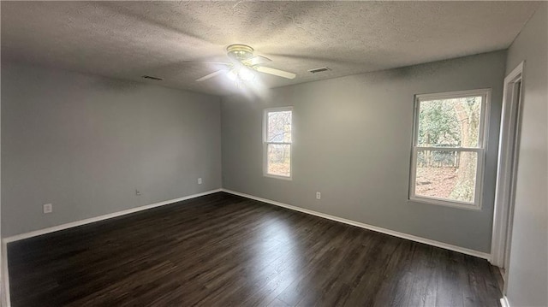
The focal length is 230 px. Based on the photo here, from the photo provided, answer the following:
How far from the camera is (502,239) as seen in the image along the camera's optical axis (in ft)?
8.16

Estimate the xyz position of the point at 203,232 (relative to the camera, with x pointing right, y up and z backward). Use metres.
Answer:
(-1.06, -1.18, -3.43)

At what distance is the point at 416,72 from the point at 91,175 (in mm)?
5201

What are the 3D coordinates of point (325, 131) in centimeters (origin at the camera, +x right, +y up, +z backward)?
(91, 39, -399)

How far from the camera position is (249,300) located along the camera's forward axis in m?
2.01

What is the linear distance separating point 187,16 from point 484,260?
4044mm

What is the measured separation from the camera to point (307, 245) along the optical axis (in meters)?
3.05

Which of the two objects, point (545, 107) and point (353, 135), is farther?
point (353, 135)

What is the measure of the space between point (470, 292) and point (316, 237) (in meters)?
1.68

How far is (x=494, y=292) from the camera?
7.00 ft

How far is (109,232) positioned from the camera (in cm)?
338

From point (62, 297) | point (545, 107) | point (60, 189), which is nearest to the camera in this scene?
point (545, 107)

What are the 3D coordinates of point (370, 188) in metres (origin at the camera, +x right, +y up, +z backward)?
(1.50, -0.55, -3.55)

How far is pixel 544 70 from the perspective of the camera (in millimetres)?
1543

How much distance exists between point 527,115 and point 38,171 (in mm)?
5609

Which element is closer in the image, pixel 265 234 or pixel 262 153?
pixel 265 234

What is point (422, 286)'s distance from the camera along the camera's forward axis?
2.22 metres

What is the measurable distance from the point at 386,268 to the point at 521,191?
1.40 m

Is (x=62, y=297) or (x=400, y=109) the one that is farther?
(x=400, y=109)

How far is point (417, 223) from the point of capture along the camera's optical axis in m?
3.17

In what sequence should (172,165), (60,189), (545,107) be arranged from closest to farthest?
(545,107), (60,189), (172,165)

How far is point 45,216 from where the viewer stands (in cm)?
334

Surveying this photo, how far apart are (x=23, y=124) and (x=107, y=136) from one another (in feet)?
3.20
